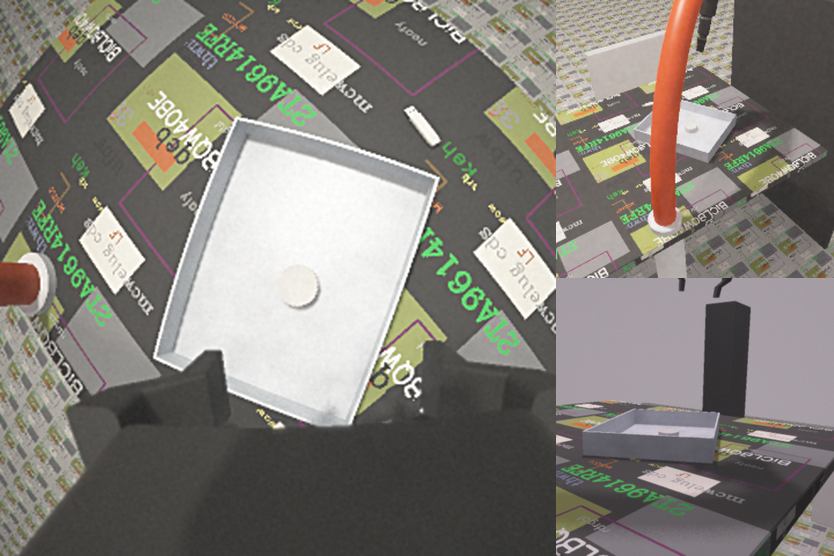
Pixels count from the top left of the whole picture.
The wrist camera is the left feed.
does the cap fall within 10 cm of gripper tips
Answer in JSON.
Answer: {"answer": false}
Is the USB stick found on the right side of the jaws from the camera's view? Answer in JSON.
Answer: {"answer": true}
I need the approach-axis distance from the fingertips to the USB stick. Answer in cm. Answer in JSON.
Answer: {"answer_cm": 30.5}
